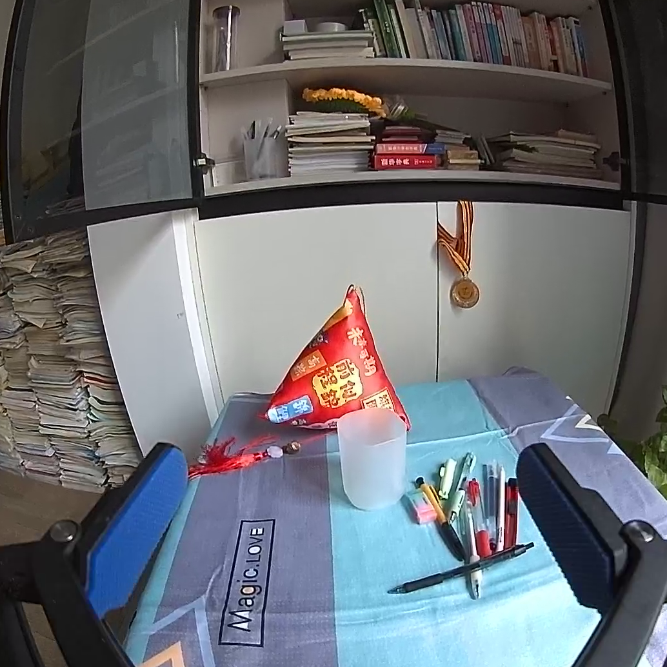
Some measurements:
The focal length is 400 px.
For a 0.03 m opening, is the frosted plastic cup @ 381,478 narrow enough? No.
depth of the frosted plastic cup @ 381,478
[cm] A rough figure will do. Close to 40 cm.
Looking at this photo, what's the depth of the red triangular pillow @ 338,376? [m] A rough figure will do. Depth: 0.52 m.
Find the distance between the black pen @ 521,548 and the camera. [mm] Approximately 327 mm.
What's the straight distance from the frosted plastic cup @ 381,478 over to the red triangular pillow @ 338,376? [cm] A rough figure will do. They're about 16 cm apart.
